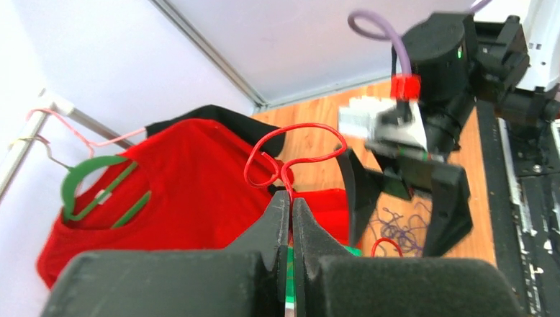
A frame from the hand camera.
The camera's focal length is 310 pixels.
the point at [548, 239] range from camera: 0.49 meters.
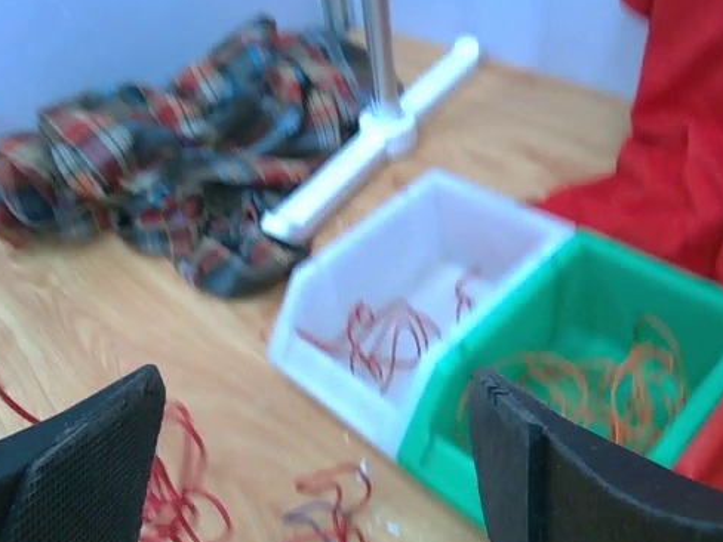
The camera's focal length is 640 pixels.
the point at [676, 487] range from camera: 0.08 meters.
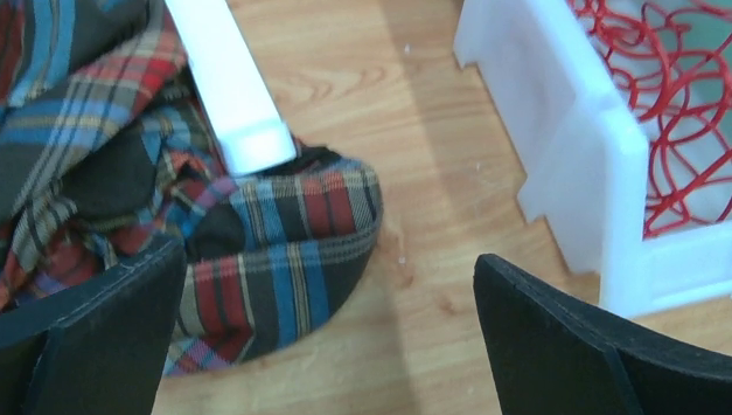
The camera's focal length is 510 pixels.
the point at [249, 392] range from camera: 0.19 meters.
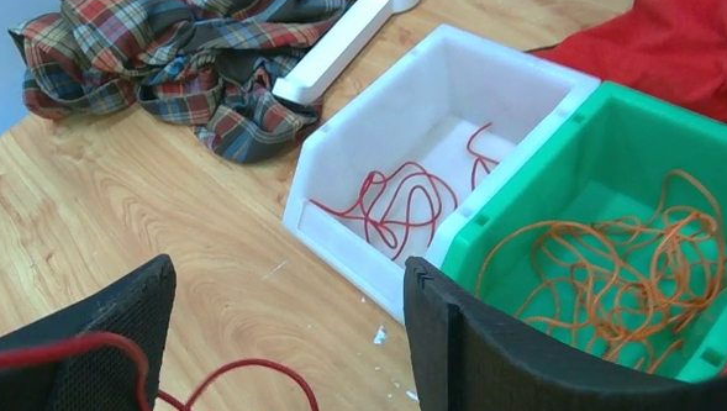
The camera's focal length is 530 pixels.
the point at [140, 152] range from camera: 0.49 meters.
